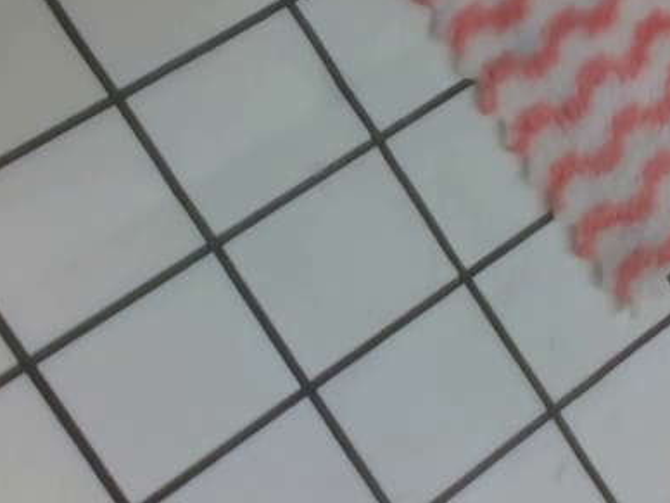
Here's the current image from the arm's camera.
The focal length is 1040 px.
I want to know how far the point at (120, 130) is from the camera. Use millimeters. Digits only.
240
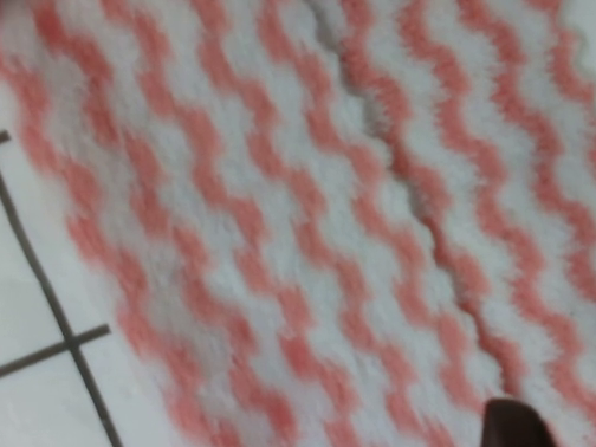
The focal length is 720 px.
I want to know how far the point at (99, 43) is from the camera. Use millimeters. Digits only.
158
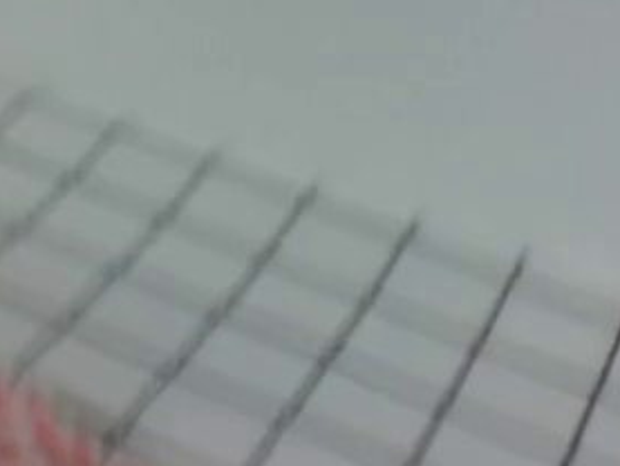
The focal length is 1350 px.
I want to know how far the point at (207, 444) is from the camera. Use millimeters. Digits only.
463
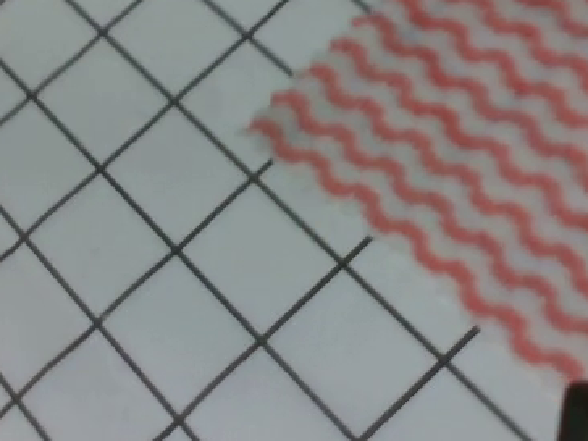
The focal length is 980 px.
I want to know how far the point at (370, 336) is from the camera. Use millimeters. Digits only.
335
